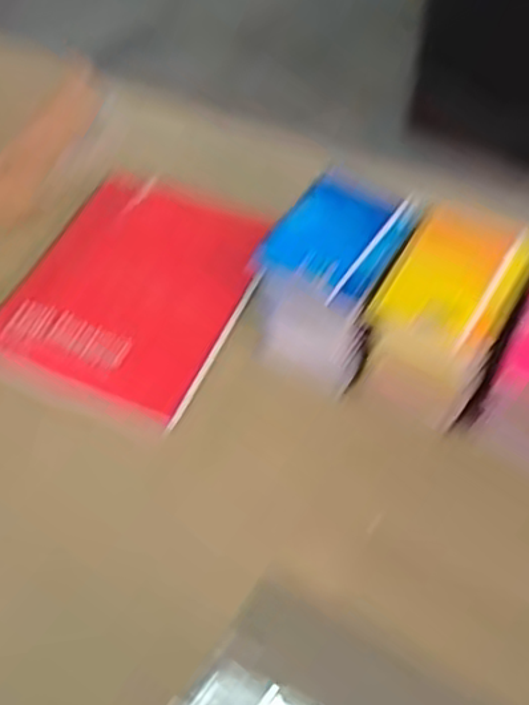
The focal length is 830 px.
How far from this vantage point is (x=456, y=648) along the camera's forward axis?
80.6 centimetres

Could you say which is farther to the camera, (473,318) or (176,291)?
(176,291)

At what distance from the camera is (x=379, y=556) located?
81.1 centimetres

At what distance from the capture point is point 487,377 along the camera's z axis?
702 millimetres

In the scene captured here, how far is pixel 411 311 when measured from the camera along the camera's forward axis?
692mm

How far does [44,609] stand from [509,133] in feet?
7.206

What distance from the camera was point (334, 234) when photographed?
73.4 cm

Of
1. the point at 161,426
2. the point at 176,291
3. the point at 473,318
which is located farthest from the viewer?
the point at 176,291

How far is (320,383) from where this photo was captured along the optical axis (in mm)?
771

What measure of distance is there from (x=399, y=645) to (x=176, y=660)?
215 mm

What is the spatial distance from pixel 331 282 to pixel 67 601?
0.362 m

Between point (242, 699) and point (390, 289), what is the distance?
1.132 feet

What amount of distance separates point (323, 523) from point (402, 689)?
0.176 metres

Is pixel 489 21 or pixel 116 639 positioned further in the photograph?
pixel 489 21

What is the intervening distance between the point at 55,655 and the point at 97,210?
1.535 ft

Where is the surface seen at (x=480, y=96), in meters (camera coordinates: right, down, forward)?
(0.635, -0.754, 2.477)

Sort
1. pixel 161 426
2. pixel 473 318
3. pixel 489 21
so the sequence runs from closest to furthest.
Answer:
pixel 473 318, pixel 161 426, pixel 489 21

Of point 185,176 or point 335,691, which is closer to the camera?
point 335,691

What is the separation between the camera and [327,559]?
806 mm

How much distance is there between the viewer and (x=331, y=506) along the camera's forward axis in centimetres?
80.0

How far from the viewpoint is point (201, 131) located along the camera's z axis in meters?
1.047

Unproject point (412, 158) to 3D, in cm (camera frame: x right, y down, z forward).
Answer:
(45.7, -59.7, 258.9)

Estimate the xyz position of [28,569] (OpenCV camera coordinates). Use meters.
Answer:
(-0.201, 0.185, 0.705)
